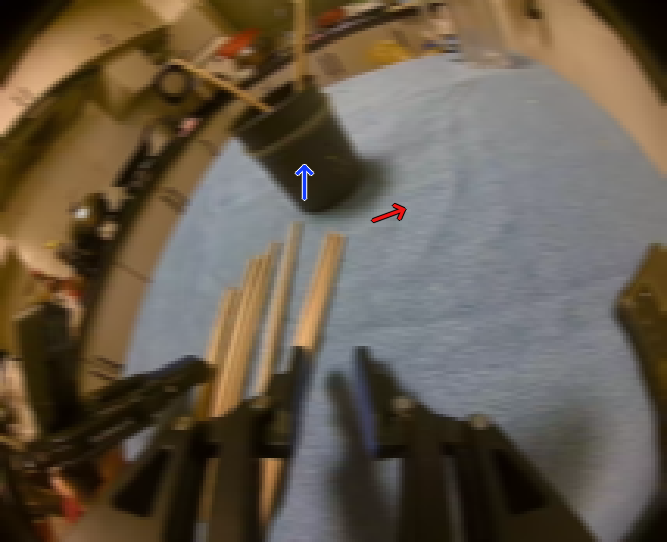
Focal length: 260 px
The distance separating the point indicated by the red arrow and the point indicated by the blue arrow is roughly 8 cm.
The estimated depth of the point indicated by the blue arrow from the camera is 17 cm.
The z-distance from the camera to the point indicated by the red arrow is 17 cm.
